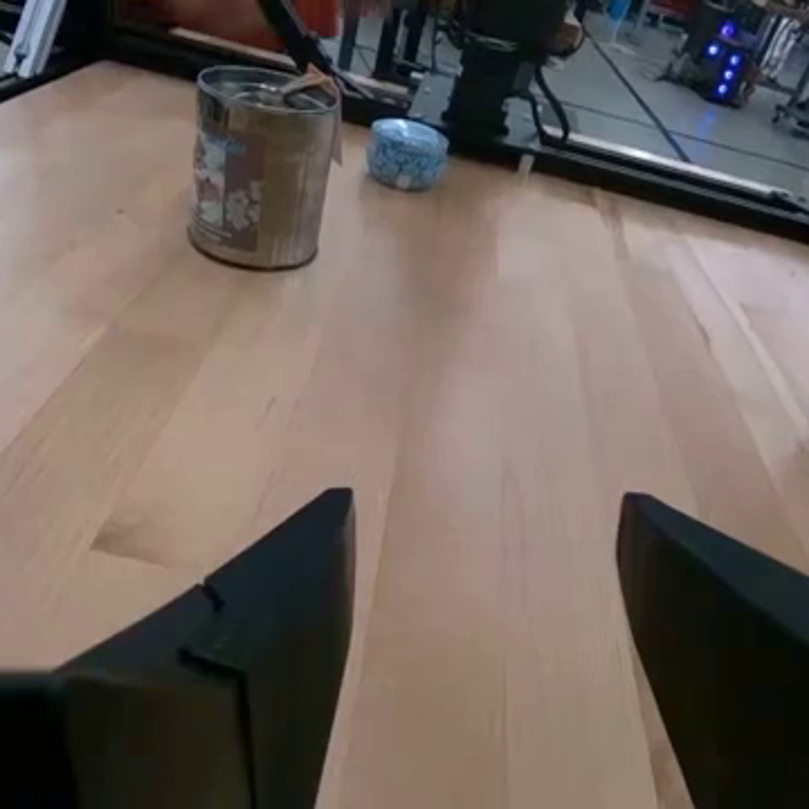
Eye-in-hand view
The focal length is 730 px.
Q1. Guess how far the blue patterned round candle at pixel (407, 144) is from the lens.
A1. 551 mm

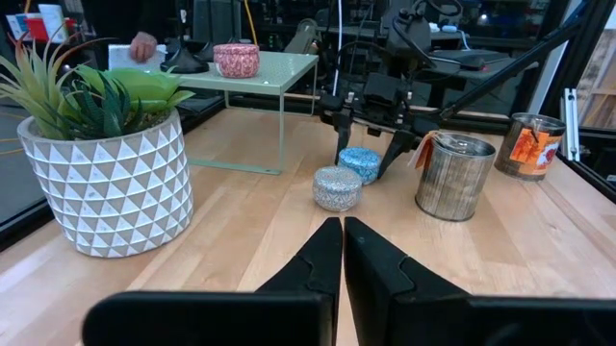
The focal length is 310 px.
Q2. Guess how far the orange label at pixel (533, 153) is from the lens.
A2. 465 mm

